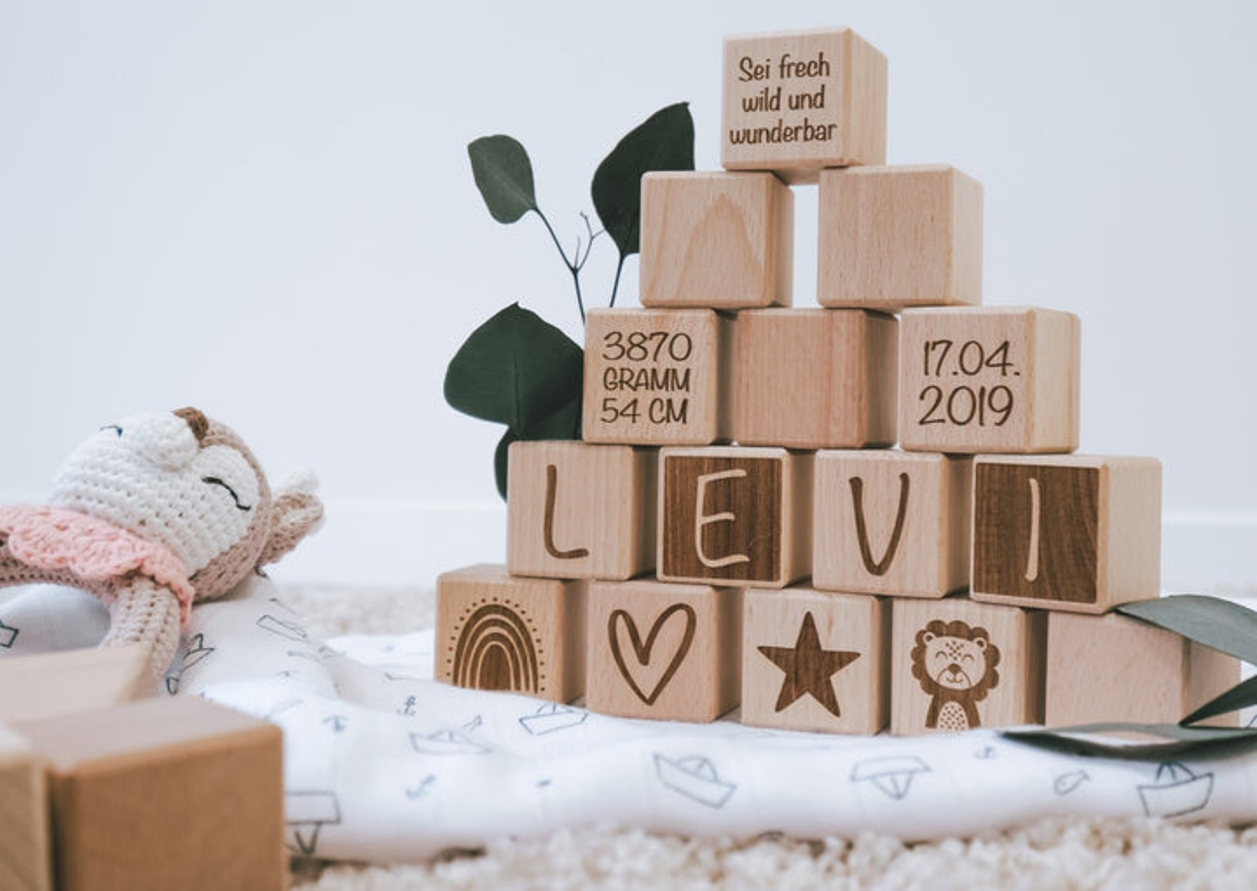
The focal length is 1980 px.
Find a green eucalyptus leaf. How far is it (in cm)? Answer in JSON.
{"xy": [631, 168], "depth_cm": 60.9}
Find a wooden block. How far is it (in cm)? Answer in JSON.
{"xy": [1067, 531], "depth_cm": 53.2}
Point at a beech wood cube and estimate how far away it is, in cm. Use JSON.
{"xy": [716, 240], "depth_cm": 57.2}
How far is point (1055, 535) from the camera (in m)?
0.53
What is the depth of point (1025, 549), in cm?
53.7
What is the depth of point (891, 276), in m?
0.56
